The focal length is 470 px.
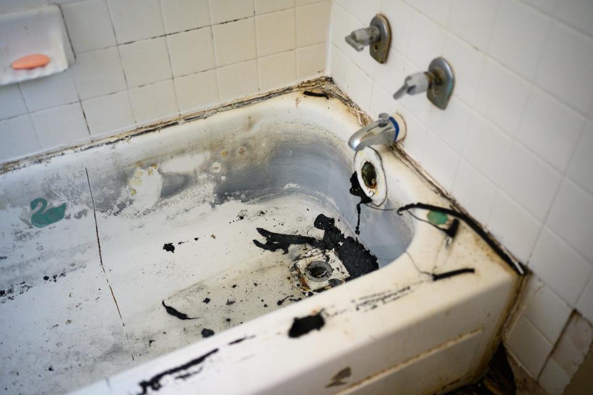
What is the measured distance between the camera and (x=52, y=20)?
1.17m

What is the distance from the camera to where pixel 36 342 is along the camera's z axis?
1392mm

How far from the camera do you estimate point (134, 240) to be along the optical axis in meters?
1.59

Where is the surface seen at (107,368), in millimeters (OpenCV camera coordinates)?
(-536, 484, 1341)

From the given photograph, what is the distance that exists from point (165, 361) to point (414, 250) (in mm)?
580

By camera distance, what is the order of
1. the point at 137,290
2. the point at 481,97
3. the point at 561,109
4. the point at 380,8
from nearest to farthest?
1. the point at 561,109
2. the point at 481,97
3. the point at 380,8
4. the point at 137,290

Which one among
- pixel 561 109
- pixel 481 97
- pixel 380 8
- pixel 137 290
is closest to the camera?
pixel 561 109

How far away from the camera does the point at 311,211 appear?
1.73 meters

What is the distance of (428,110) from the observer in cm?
119

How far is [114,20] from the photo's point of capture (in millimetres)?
1265

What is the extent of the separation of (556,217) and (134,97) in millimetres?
1159

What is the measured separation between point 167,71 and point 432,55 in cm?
76

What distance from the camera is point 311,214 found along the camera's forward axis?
67.9 inches

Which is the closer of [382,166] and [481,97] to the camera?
[481,97]

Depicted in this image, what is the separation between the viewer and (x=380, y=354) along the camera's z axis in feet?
3.19

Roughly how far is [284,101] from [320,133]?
164 mm

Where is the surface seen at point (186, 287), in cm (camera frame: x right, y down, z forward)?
(-35, 29, 153)

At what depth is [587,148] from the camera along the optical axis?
81 cm

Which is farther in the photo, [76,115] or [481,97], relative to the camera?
[76,115]

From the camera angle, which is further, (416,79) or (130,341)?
(130,341)

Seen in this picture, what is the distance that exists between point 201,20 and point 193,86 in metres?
0.21

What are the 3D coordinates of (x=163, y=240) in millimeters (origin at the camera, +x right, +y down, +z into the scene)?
(-458, 147, 1626)

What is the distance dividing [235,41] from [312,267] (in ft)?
2.50
